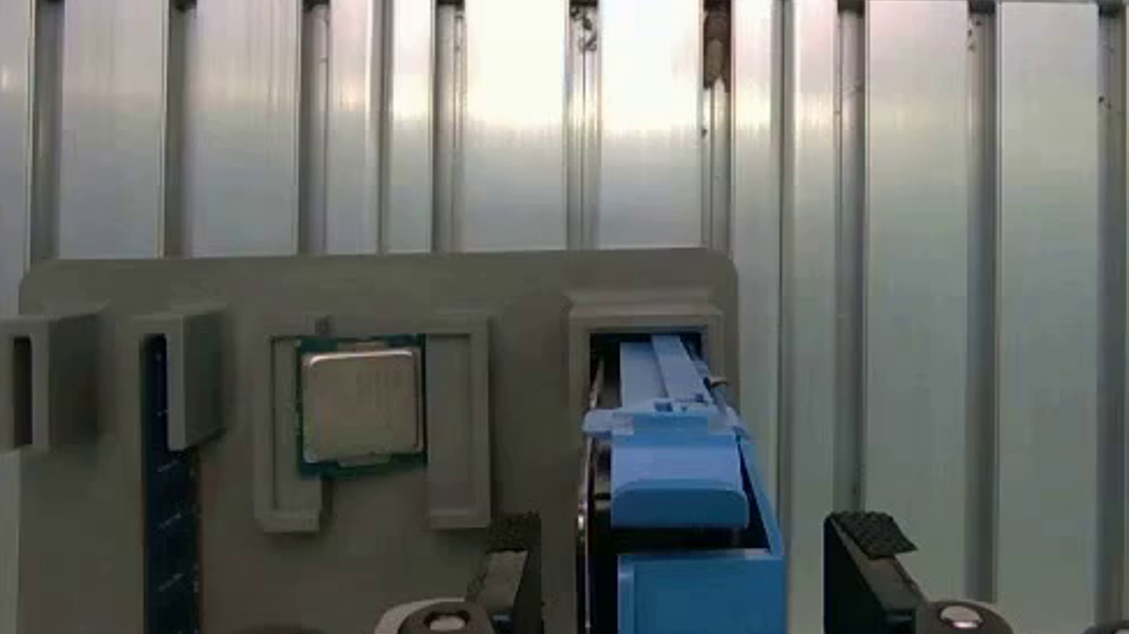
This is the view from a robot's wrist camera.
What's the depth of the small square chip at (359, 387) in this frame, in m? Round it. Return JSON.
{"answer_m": 0.25}
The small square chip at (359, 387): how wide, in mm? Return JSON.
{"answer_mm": 33}
